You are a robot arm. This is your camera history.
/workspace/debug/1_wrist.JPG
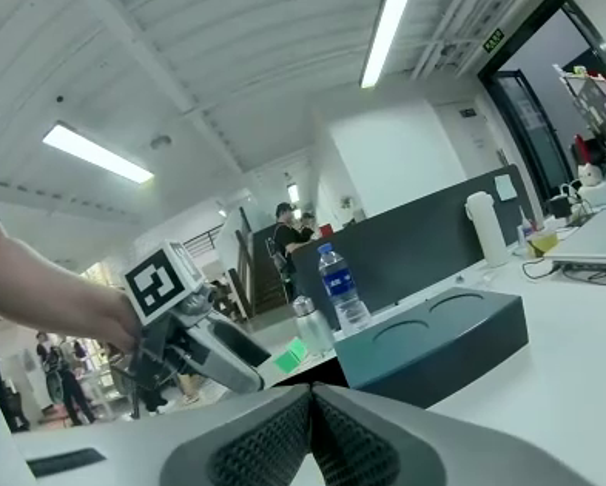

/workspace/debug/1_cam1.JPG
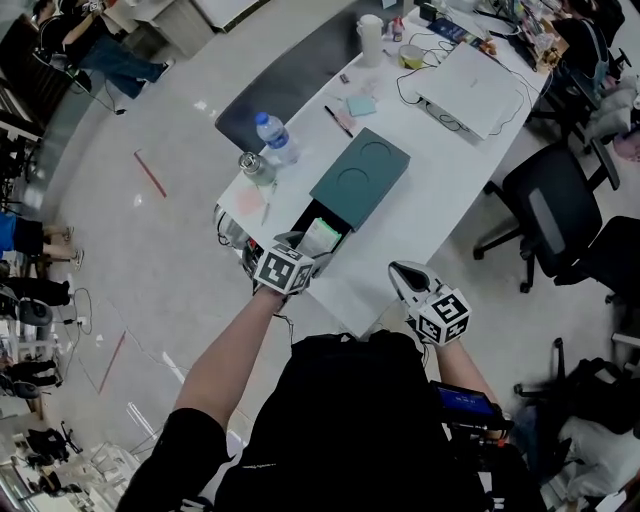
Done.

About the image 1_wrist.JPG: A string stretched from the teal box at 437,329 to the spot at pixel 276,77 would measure 253 cm.
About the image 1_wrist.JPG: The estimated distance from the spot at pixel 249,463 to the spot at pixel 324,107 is 313 cm.
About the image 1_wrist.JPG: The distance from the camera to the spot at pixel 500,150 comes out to 272 cm.
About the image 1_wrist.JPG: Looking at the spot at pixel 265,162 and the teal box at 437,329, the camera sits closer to the teal box at 437,329.
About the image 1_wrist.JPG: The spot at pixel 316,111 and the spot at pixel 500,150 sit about 273 cm from each other.
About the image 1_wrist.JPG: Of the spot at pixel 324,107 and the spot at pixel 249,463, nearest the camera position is the spot at pixel 249,463.
